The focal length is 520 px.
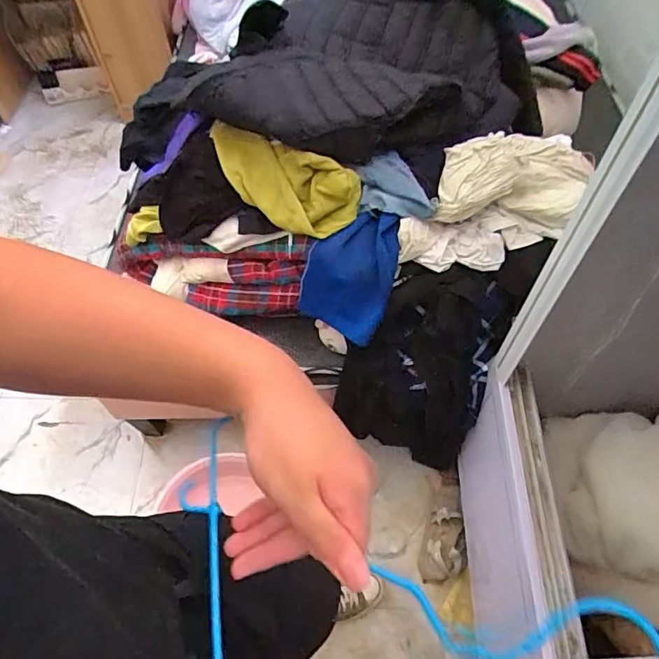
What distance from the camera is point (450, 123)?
3.153 ft

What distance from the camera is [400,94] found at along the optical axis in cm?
94.1

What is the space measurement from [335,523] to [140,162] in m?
1.081

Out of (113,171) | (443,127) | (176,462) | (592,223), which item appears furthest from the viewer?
(113,171)

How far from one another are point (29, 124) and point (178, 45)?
2.416ft

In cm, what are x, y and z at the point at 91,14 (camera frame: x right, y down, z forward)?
(-86.1, -114.2, 188.3)

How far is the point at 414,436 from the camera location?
3.837 ft

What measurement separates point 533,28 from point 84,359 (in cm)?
139.3

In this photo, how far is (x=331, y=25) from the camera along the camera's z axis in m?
0.994

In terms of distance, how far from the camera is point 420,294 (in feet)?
3.292

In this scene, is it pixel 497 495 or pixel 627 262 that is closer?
pixel 627 262

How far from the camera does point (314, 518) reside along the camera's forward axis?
31.8 cm

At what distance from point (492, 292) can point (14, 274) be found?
88.2cm

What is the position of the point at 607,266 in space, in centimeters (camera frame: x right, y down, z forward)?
(37.8, -8.5, 70.7)

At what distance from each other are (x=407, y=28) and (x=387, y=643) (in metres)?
1.343

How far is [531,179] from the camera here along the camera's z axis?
0.991 meters

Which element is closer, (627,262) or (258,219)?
(627,262)

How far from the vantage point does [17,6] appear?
197.3 cm

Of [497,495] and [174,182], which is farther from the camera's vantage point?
[497,495]

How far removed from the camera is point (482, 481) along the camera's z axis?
4.549ft

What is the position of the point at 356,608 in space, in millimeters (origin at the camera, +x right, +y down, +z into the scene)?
(62, 644, 1200)

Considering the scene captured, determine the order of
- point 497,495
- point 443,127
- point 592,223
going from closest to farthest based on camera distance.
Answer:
point 592,223, point 443,127, point 497,495

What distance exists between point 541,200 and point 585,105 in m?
1.072
